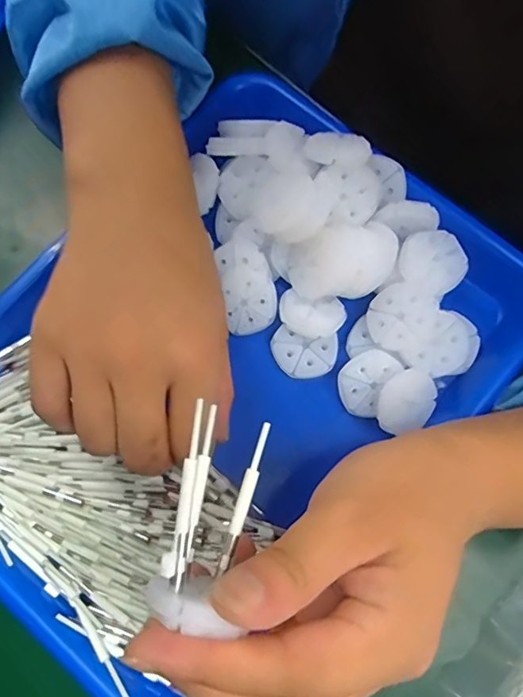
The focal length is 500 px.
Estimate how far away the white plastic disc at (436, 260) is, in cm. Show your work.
Endpoints: (397, 264), (468, 264)
Real size ≈ 4.1 cm
Apparent size = 468 - 397 = 71 px
Depth = focal length · real size / apparent size = 500 · 4.1 / 71 = 28.9 cm
